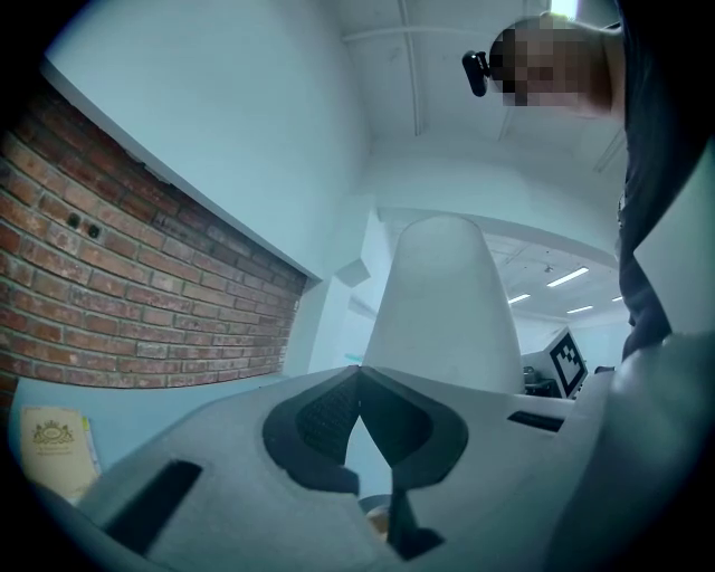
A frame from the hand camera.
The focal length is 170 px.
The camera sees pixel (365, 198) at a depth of 123.1 centimeters.
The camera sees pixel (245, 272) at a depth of 69.6 centimeters.
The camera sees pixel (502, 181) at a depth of 106.9 centimeters.
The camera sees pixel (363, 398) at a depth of 9.9 centimeters.
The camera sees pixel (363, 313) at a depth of 283.1 centimeters.
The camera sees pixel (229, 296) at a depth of 63.3 centimeters.
